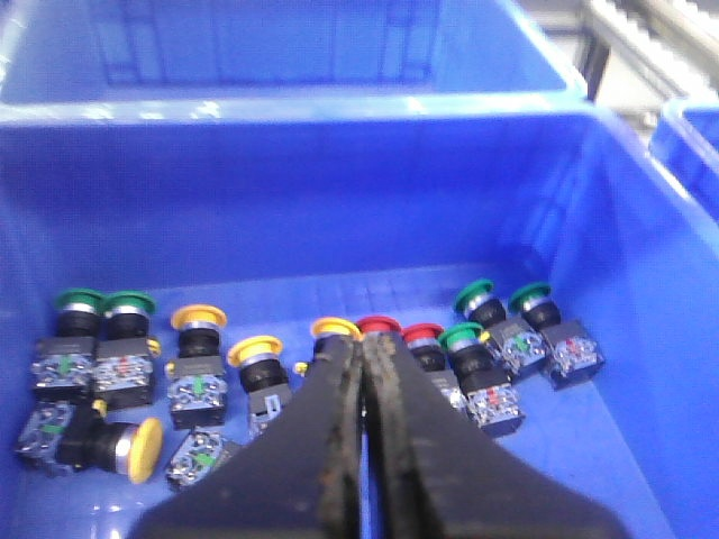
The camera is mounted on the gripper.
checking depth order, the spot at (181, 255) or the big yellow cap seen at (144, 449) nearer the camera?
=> the big yellow cap seen at (144, 449)
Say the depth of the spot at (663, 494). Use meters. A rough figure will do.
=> 0.36 meters
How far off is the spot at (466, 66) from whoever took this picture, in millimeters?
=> 580 millimeters
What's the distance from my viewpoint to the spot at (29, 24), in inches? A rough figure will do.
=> 16 inches
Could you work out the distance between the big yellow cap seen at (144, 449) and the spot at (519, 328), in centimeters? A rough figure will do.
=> 27 centimeters
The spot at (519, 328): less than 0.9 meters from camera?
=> yes
